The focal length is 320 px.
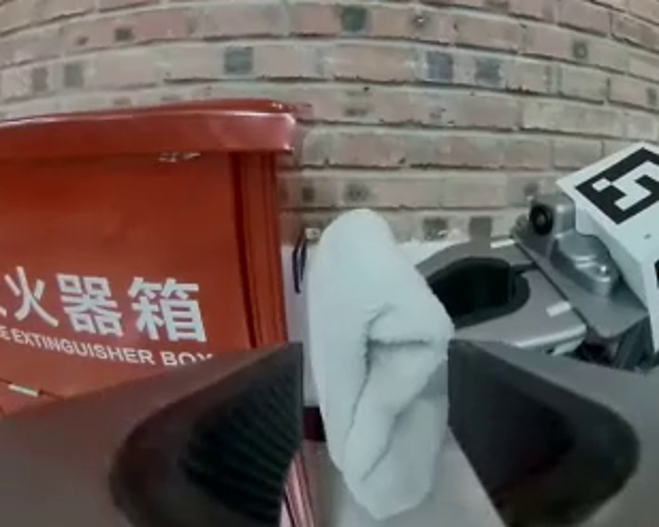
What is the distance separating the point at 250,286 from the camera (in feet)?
0.640

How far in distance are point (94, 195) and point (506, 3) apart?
55.5 centimetres

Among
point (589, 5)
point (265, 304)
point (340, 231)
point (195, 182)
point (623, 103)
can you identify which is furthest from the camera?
point (623, 103)

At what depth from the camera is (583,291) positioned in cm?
12.9

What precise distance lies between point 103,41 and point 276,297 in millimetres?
487

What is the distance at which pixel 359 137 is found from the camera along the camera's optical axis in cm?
42.4

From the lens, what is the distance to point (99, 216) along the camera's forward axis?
173 millimetres

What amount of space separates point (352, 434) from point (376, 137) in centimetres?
38.6

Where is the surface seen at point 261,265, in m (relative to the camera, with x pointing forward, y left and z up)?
(0.190, 0.040, -0.002)

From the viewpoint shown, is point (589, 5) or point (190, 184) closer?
point (190, 184)

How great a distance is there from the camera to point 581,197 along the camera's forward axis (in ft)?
0.464

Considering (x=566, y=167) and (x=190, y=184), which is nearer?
(x=190, y=184)

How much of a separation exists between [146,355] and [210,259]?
0.306 feet

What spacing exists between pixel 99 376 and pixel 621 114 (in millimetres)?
796

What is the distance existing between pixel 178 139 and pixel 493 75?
17.70 inches

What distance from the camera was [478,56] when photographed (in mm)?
370

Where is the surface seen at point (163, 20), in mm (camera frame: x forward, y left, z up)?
(354, 252, 327)

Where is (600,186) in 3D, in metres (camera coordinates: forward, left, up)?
(0.135, -0.146, 0.035)

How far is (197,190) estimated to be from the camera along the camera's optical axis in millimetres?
167

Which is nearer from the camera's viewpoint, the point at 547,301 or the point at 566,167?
the point at 547,301

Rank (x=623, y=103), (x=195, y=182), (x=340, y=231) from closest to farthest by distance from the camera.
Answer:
1. (x=340, y=231)
2. (x=195, y=182)
3. (x=623, y=103)

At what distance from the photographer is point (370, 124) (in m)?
0.418

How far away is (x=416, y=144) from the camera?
426mm
